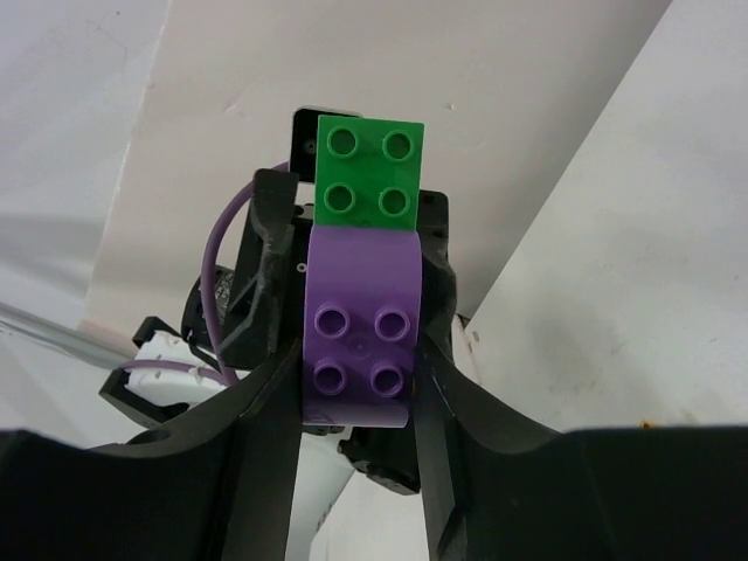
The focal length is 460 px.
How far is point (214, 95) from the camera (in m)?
0.599
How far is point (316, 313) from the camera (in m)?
0.126
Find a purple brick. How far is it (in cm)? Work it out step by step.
Position in the image: (362, 309)
Edge pixels: (357, 426), (366, 228)
Apparent span = sqrt((366 - 357)^2 + (426 - 228)^2) = 198 px
Real span ≈ 5.7 cm
Distance from the camera = focal length * real span / apparent span = 460 * 5.7 / 198 = 13.2 cm
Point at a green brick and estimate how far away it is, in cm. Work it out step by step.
Position in the image: (367, 157)
Edge pixels: (363, 226), (371, 119)
Apparent span = sqrt((371 - 363)^2 + (226 - 119)^2) = 107 px
Real span ≈ 3.1 cm
Distance from the camera = focal length * real span / apparent span = 460 * 3.1 / 107 = 13.3 cm
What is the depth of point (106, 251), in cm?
67.2
